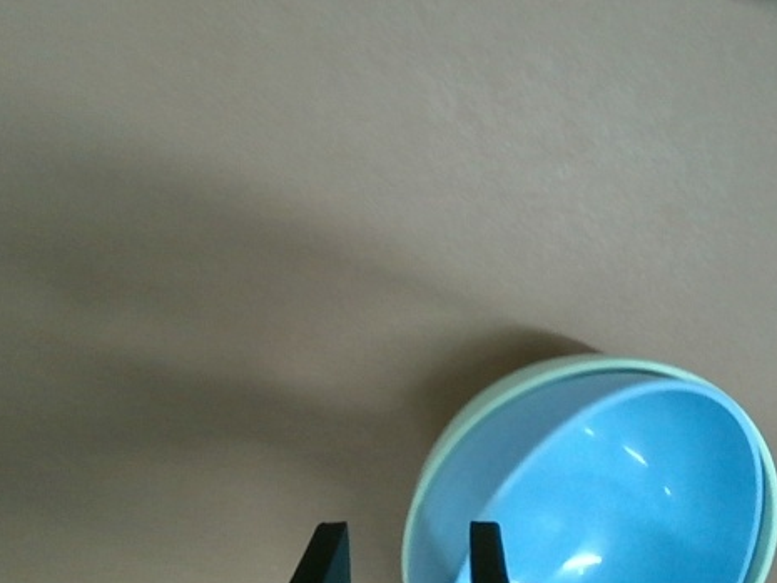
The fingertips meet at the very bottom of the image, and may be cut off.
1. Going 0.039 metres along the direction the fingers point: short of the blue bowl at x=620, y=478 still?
yes
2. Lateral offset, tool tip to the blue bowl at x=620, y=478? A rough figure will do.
0.08 metres to the right or so.
